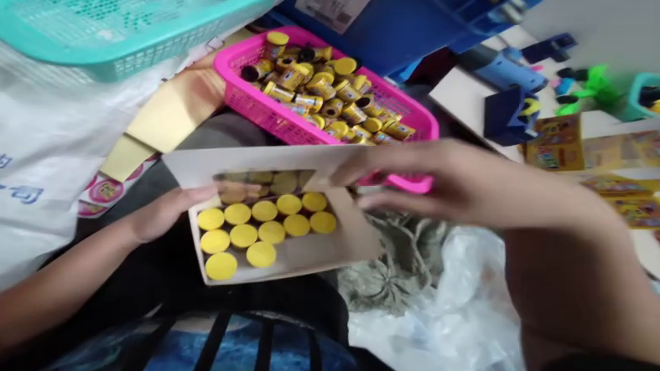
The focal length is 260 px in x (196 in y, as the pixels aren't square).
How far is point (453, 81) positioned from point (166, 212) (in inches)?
27.22

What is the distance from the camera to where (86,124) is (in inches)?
7.96

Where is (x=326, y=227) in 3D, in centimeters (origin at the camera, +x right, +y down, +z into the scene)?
(-0.8, 6.4, 34.5)

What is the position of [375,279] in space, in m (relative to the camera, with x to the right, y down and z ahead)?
(0.081, 0.248, 0.654)

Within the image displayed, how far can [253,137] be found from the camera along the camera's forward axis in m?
0.356

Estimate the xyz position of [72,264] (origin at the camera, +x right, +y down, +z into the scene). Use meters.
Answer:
(-0.229, 0.098, 0.212)

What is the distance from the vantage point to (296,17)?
0.407m

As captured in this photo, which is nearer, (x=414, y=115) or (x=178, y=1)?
(x=178, y=1)

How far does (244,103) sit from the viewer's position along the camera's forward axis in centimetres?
34.0

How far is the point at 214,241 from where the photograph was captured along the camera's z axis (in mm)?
297

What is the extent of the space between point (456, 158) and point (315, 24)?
44.5cm

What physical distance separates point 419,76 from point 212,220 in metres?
0.964

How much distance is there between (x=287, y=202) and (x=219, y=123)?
17.6 cm

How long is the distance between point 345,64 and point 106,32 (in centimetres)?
32.7

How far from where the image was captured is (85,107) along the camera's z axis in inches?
7.64

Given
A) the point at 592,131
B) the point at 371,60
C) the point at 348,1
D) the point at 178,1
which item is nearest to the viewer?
the point at 178,1

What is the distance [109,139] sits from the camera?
23.9cm

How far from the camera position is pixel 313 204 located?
34.8cm

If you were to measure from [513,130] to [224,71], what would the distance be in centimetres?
59.1

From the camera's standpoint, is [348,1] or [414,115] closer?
[348,1]

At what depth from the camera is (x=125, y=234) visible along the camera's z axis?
0.232 m

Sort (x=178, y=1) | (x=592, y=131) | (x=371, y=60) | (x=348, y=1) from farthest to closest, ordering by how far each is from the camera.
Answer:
(x=592, y=131) → (x=371, y=60) → (x=348, y=1) → (x=178, y=1)
